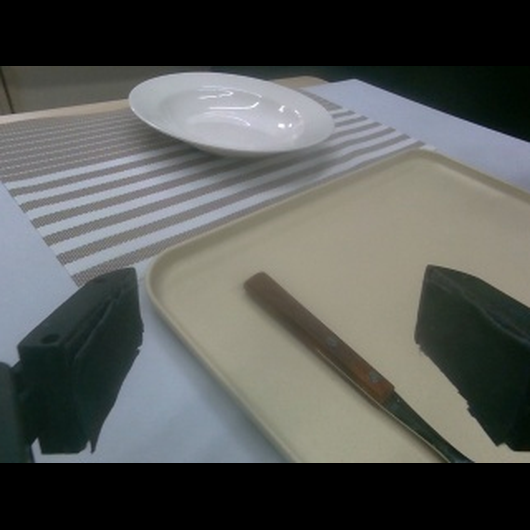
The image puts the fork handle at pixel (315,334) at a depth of 19.8 centimeters.
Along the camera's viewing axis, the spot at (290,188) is 33.6 centimeters out.
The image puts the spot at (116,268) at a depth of 22.7 centimeters.
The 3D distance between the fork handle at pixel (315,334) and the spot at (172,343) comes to 7.8 centimeters.
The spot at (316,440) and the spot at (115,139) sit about 32.9 centimeters from each other.
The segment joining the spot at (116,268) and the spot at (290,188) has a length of 17.7 centimeters.
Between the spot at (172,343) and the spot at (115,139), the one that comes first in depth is the spot at (172,343).
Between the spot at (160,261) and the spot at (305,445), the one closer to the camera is the spot at (305,445).
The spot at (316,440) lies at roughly 16.5 centimeters from the camera.
